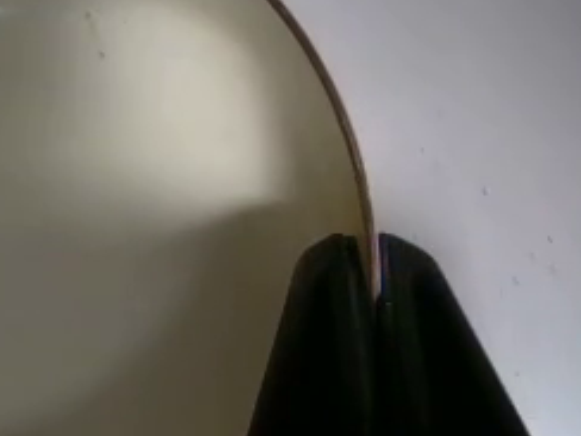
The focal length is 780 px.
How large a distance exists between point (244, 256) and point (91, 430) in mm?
49

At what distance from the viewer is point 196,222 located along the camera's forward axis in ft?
0.507

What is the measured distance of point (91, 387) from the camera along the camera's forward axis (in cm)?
15.8

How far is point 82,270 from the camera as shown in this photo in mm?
159

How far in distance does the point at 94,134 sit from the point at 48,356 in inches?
1.83

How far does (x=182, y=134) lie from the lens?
154 millimetres

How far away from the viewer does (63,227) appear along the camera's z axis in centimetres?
16.0

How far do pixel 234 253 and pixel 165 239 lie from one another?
1.5 cm

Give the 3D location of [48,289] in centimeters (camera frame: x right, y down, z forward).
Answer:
(-5.0, 1.5, 16.0)

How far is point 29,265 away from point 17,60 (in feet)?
0.135

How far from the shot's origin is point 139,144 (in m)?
0.157

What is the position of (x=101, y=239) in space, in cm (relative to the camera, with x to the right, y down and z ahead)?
(-3.8, 0.5, 15.9)

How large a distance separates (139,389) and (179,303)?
0.020 metres

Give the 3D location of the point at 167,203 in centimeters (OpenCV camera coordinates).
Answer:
(-2.4, -0.3, 15.6)

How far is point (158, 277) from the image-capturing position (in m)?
0.157

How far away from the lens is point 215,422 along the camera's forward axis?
0.151 meters

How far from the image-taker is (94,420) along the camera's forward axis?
0.158 meters
